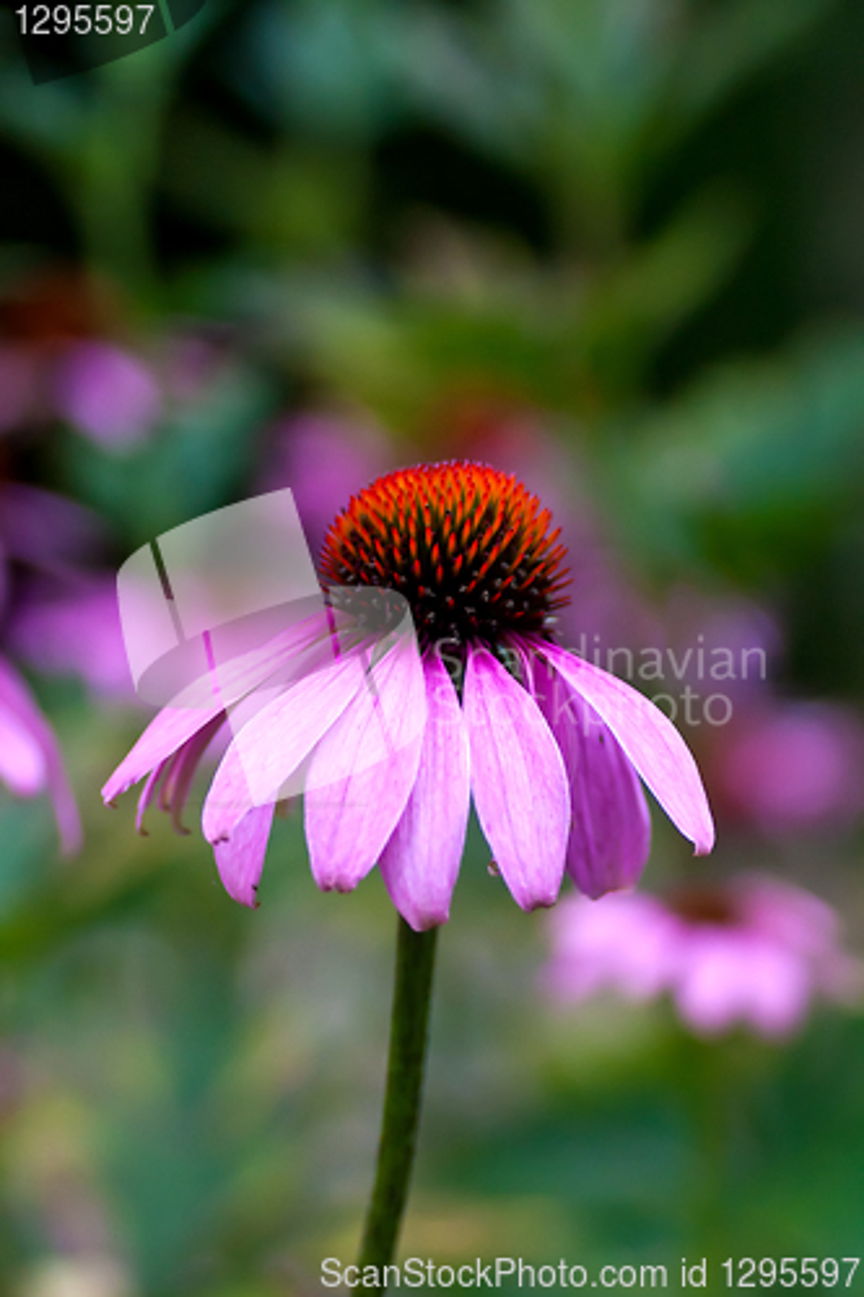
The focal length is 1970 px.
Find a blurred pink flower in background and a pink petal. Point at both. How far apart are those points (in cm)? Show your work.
Blurred pink flower in background: pixel (707, 953), depth ≈ 50.1 cm
Pink petal: pixel (432, 810), depth ≈ 23.9 cm
Difference in the image plane ≈ 9.1 cm
Depth difference = 50.1 - 23.9 = 26.2 cm
Total distance = √(difference in the image plane² + depth difference²) = √(9.1² + 26.2²) = 27.7 cm
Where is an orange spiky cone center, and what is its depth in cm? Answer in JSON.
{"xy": [452, 551], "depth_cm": 29.4}
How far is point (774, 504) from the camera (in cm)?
59.1
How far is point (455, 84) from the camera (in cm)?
68.4
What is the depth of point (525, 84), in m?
0.74
